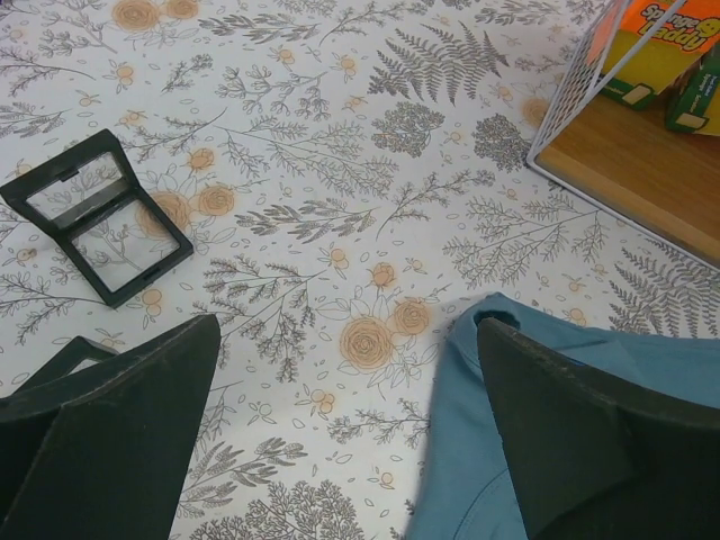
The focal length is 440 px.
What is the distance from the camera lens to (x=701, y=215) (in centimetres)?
39.9

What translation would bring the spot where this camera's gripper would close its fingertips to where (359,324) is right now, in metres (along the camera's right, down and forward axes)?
(0.008, 0.020, 0.181)

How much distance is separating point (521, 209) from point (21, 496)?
391 mm

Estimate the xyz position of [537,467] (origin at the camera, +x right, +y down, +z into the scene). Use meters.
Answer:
(0.044, 0.046, 0.103)

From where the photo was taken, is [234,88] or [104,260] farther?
[234,88]

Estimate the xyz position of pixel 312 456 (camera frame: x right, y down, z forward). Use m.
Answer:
(-0.026, 0.122, 0.295)

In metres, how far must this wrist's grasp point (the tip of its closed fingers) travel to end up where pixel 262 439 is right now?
0.180

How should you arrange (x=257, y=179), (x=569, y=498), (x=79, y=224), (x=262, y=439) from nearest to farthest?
1. (x=569, y=498)
2. (x=262, y=439)
3. (x=79, y=224)
4. (x=257, y=179)

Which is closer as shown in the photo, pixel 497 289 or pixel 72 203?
pixel 72 203

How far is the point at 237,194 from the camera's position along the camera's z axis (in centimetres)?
35.0

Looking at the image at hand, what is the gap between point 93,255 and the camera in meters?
0.316

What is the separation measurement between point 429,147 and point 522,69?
0.151 meters

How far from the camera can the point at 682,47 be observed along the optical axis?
14.50 inches

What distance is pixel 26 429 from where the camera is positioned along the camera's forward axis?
0.063m

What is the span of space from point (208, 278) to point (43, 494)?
266 millimetres

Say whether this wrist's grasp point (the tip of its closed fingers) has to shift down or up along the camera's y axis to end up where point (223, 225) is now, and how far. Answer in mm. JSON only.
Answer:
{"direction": "up", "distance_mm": 55}

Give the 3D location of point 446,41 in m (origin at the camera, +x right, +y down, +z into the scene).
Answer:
(0.096, -0.235, 0.441)

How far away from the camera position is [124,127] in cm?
35.4

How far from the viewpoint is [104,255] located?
317mm

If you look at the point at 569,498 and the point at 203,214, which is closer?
the point at 569,498

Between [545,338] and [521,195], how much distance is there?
13.0cm

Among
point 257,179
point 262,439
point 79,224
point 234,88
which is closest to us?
point 262,439

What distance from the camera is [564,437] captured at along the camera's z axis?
0.295ft

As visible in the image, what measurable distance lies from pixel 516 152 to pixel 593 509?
380 mm

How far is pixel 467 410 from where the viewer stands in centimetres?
31.6

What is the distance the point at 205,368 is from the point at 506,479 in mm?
250

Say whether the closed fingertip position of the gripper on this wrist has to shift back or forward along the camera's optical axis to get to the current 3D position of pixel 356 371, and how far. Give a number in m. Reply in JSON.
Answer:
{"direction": "forward", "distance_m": 0.169}
